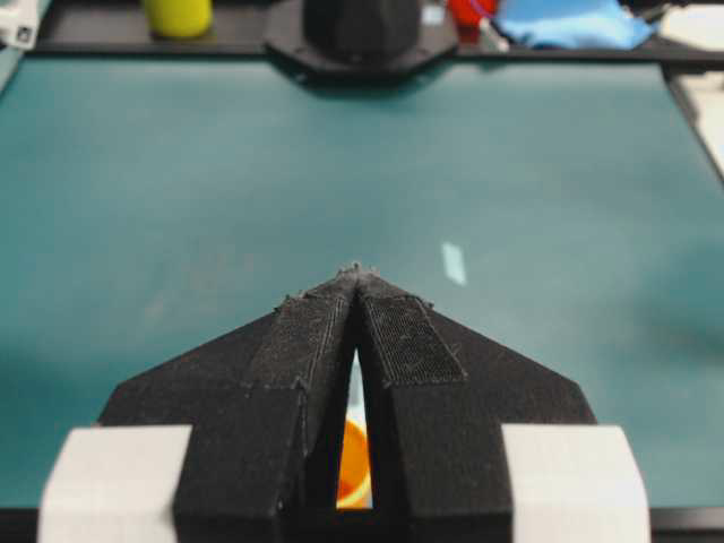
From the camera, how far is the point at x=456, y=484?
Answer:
5.9 cm
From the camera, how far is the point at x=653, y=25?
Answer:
91.5 cm
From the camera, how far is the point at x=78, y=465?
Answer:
6.2 cm
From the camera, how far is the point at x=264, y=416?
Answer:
6.8 cm
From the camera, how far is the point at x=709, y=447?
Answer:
42.6 cm
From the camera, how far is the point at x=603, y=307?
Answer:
51.4 cm
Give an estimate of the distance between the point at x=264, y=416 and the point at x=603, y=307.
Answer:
48.5 cm
